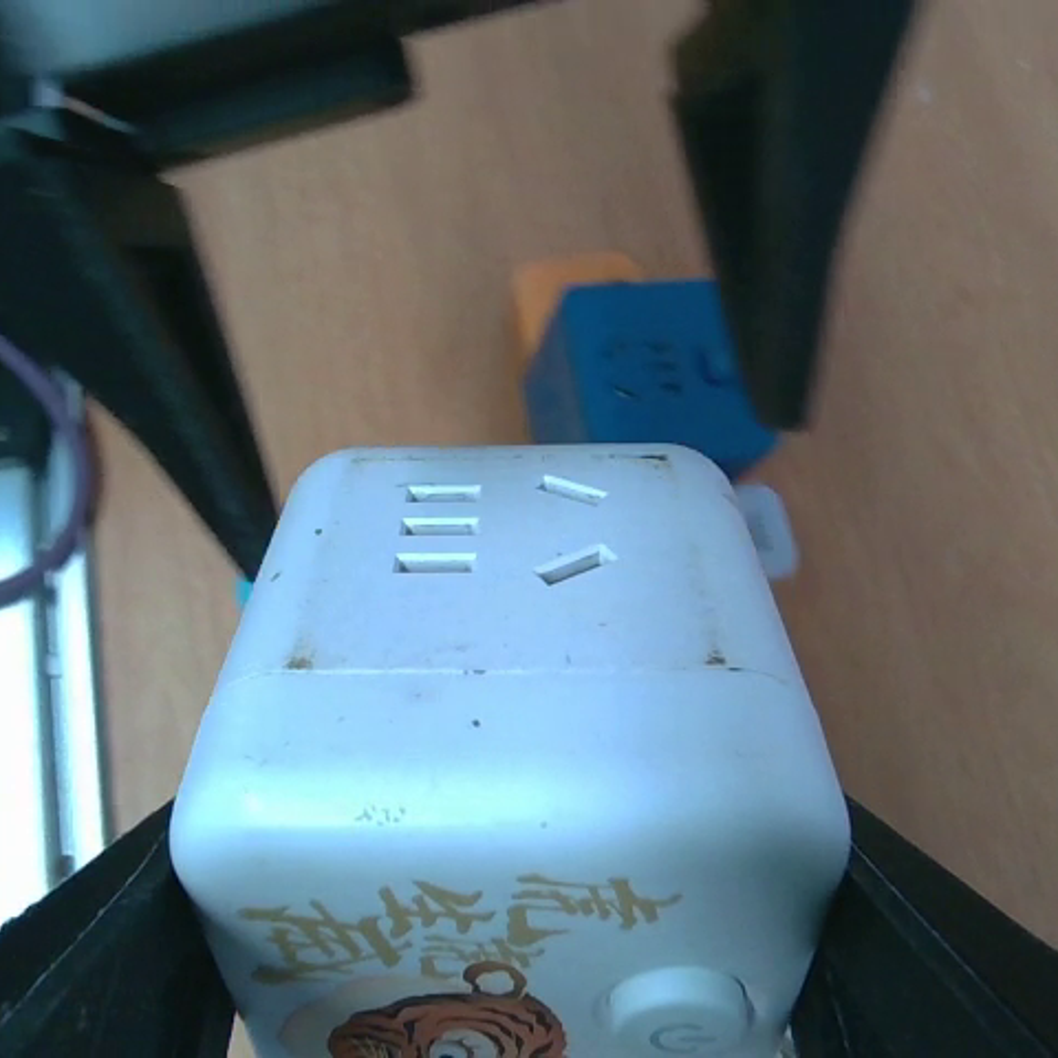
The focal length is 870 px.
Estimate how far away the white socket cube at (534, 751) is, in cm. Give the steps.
Actual size ≈ 5.4 cm
Edge pixels: (192, 751), (827, 751)
Size in the image = 827 - 192 = 635 px
Distance = focal length * actual size / size in the image = 870 * 5.4 / 635 = 7.4 cm
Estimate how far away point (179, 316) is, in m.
0.157
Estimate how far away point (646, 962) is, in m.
0.057
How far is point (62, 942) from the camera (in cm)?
6.2
